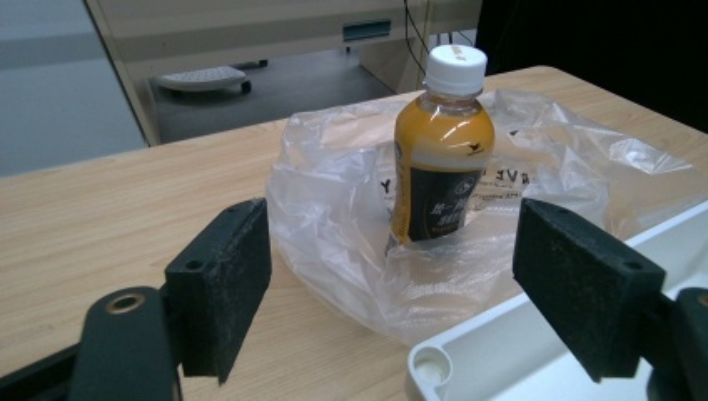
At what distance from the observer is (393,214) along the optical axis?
0.256m

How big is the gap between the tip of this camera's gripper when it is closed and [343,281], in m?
0.078

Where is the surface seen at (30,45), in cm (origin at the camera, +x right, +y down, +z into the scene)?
(-91.1, -43.6, 101.5)

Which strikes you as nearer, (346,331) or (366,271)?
(366,271)

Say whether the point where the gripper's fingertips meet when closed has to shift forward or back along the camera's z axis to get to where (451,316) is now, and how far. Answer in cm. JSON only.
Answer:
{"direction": "forward", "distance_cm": 5.8}

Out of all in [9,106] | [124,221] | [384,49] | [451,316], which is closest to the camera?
[451,316]

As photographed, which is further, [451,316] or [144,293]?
[451,316]

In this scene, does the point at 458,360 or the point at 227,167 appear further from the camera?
the point at 227,167

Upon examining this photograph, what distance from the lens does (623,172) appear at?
0.949ft

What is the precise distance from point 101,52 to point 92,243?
3.537ft

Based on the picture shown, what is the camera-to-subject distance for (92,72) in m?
1.115

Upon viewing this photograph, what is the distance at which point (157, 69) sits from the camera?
3.993ft

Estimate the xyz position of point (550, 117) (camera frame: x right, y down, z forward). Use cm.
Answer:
(17.2, -7.3, 31.6)

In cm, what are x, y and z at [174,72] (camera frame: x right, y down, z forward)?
(-62.3, -44.4, 124.7)

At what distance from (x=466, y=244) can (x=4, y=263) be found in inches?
13.87

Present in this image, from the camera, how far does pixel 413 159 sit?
203 mm

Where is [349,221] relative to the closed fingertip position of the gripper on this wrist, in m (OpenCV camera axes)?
(-0.012, 0.005, 0.110)

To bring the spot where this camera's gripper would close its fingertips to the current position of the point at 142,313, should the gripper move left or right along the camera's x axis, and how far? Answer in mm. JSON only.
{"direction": "left", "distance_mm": 45}

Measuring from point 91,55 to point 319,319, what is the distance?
124.8cm

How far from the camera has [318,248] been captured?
0.642 feet

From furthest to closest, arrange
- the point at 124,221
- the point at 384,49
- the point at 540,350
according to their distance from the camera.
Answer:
1. the point at 384,49
2. the point at 124,221
3. the point at 540,350

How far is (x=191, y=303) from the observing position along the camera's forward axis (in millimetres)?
66

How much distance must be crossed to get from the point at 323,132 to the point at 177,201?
157 millimetres

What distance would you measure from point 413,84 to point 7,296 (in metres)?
1.657

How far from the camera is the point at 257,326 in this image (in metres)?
0.250

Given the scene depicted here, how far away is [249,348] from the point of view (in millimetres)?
239

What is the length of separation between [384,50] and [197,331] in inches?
76.30
